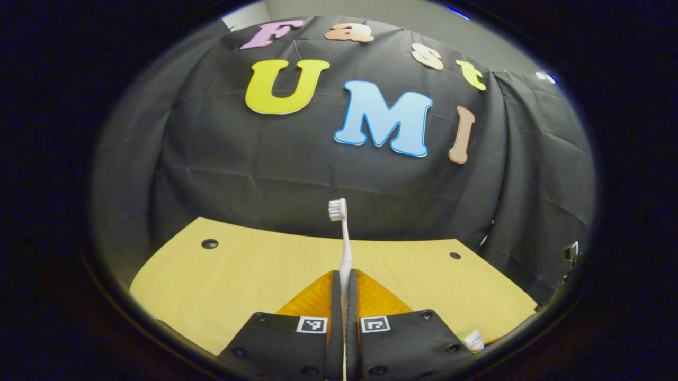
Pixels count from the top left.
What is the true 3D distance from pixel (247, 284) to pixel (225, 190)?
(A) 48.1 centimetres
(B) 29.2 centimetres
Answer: (A)
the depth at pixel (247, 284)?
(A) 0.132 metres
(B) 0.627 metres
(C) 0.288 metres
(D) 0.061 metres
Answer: (C)
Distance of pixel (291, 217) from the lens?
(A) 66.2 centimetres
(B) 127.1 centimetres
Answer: (A)
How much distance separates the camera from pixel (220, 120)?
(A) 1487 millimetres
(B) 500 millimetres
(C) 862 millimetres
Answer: (B)
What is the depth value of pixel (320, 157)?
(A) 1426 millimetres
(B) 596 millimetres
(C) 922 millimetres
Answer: (B)
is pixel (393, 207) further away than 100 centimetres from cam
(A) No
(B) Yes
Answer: (A)
